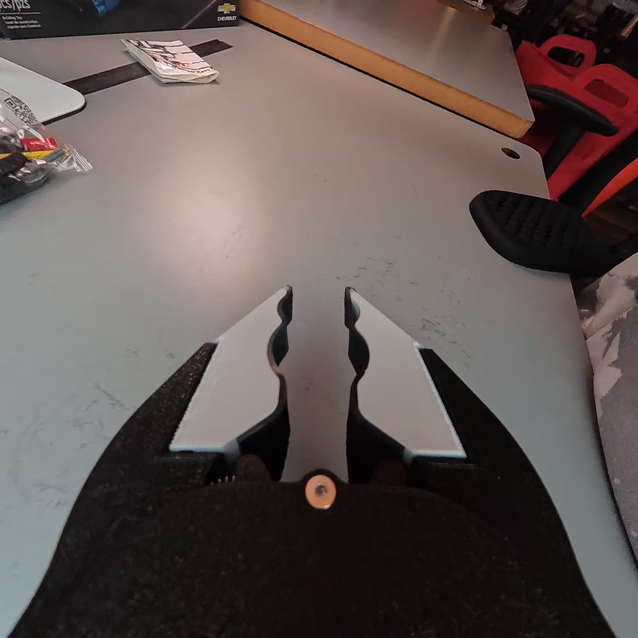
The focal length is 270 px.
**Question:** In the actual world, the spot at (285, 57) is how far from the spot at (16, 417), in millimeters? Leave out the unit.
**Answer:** 638

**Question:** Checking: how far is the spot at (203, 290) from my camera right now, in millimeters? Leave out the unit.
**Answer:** 199

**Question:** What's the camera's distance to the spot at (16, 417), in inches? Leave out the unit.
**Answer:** 5.3

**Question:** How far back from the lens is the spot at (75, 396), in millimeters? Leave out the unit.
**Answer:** 146

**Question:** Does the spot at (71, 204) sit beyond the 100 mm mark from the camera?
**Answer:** yes

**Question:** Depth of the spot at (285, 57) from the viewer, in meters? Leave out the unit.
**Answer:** 0.486

